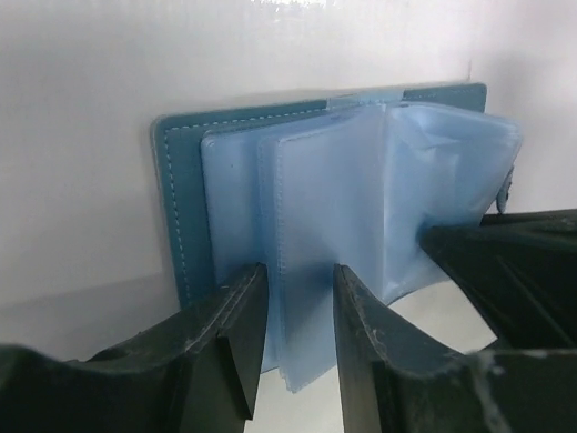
What's the z-distance of the surface at [412, 47] from the camera, in cm? Just the number.
17.4
What's the depth of the surface at [286, 338] in this frame, in cm? Just the number.
16.4
Is the surface at [176, 265] farther from the camera than the surface at [400, 120], or is it the other way around?
surface at [400, 120]
The surface at [505, 114] is how far from the surface at [412, 47], in cm? Just the number.
8.9
Quick one: depth of the surface at [472, 62], in cm? Just the number.
20.0
Can you tell how much farther the camera is from the surface at [505, 114] than from the surface at [314, 36], in cm? Just the number.
8.4
